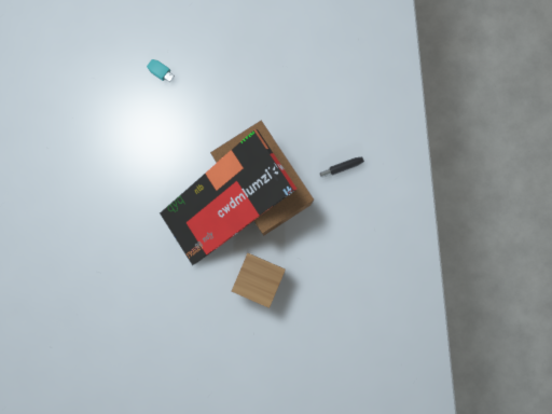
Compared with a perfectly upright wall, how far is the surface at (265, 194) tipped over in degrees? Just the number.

56

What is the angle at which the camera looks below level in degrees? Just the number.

84

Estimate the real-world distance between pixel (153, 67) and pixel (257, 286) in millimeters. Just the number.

235

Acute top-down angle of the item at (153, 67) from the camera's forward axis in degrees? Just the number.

55

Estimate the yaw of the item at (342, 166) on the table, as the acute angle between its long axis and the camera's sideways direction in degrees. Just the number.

20

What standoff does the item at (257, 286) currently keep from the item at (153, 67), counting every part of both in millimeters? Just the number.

184

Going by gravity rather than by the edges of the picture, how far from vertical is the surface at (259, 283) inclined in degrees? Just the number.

90

